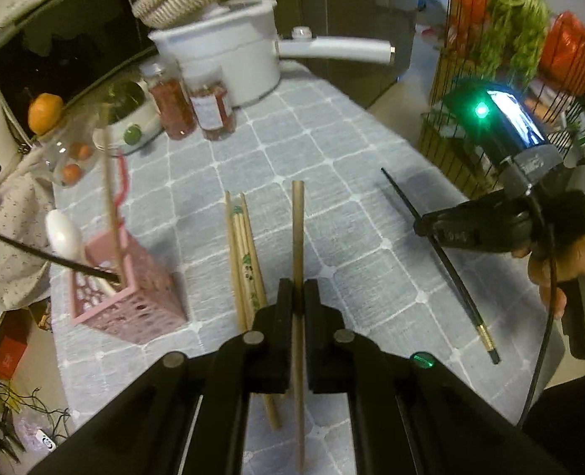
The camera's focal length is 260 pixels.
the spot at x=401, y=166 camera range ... 32 cm
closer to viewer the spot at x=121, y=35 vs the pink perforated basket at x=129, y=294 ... The pink perforated basket at x=129, y=294
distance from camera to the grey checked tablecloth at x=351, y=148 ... 34 cm
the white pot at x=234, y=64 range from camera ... 33 cm
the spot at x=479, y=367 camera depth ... 18 cm
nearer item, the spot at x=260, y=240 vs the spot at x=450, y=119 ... The spot at x=260, y=240
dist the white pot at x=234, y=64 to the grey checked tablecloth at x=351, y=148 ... 23 cm
